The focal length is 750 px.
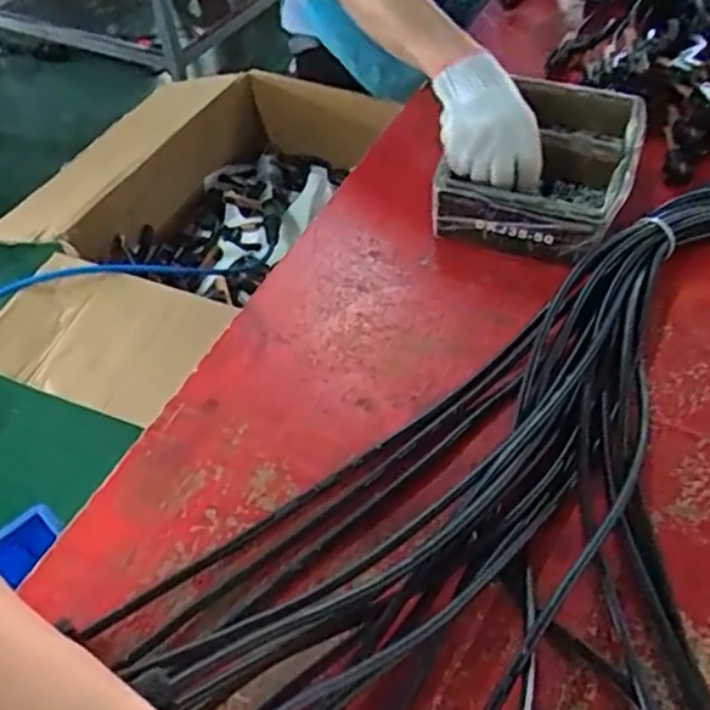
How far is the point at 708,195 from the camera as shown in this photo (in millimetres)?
775

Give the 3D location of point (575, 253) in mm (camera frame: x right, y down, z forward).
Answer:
(221, -102, 749)

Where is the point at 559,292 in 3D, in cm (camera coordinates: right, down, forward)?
(20.3, -6.2, 73.9)

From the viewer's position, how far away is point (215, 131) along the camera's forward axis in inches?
47.85

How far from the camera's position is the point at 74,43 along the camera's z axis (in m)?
2.59

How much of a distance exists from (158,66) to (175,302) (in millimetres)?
1916

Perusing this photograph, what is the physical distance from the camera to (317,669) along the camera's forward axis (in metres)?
0.52

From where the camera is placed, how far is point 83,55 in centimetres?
259.6

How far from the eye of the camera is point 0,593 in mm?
295

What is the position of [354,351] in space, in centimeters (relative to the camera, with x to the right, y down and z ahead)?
(-0.1, -0.3, 71.0)

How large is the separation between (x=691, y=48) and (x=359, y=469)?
2.397 feet

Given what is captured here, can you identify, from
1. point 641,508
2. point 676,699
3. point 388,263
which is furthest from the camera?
point 388,263

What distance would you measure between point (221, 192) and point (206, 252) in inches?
5.25

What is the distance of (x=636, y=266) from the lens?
74.2 centimetres

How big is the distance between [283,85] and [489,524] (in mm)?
881

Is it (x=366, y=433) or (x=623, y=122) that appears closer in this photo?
(x=366, y=433)

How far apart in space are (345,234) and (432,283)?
0.389 ft

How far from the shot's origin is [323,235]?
0.82m

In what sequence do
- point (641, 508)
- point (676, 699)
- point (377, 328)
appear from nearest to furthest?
point (676, 699) → point (641, 508) → point (377, 328)

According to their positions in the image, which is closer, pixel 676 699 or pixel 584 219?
pixel 676 699

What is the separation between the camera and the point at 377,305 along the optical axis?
2.460ft

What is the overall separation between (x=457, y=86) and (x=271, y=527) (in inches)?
18.60
